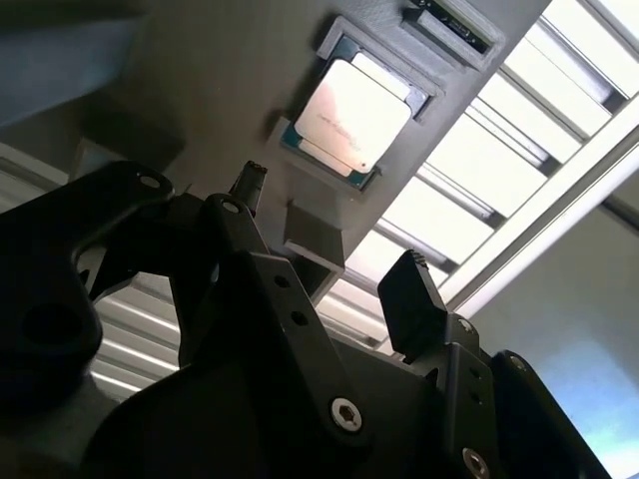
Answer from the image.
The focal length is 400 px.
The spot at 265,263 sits 9 cm from the camera.
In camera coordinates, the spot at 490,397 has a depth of 9 cm.
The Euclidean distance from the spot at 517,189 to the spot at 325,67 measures 13 cm.
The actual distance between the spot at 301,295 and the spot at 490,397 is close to 5 cm.
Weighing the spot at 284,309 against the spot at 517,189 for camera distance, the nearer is the spot at 284,309.
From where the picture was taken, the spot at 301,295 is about 8 cm away.
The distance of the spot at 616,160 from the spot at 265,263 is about 22 cm.
